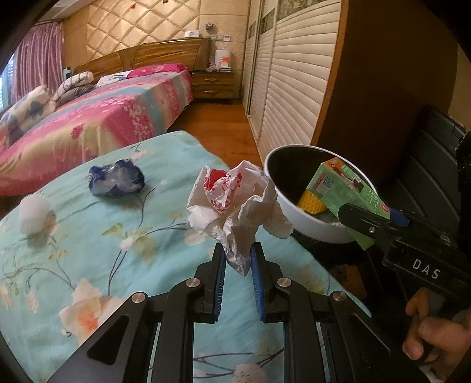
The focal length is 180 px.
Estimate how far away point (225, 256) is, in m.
0.097
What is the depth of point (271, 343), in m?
0.118
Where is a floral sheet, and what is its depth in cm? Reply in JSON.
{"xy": [123, 113], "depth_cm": 54.8}
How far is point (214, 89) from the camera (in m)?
1.666
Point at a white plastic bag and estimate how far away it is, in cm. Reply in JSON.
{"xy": [228, 205], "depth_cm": 10.0}
